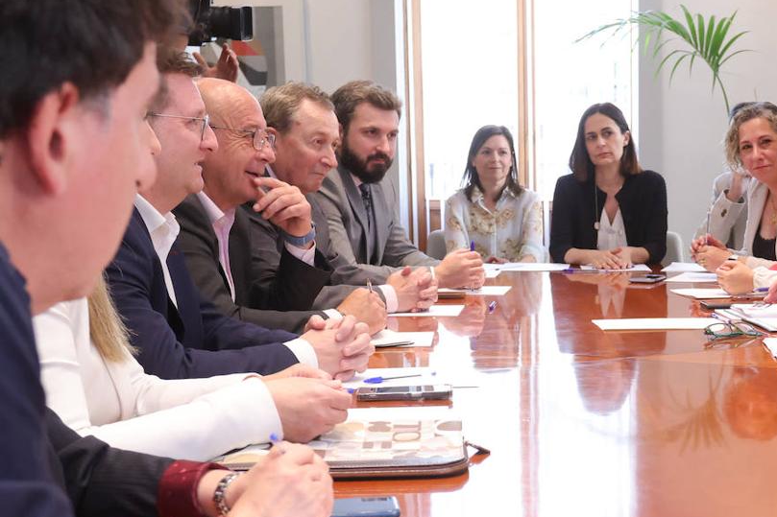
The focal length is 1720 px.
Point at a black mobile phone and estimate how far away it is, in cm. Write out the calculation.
Pixel: (405, 393)
Endpoints: (356, 394), (450, 391)
Size in the image = sqrt((450 - 356)^2 + (394 - 391)^2) = 94 px
Physical size ≈ 14.6 cm
Distance = focal length * physical size / size in the image = 1720 * 14.6 / 94 = 267.1 cm
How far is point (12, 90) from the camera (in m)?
1.203
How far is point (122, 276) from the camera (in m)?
2.594
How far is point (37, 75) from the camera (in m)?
1.213
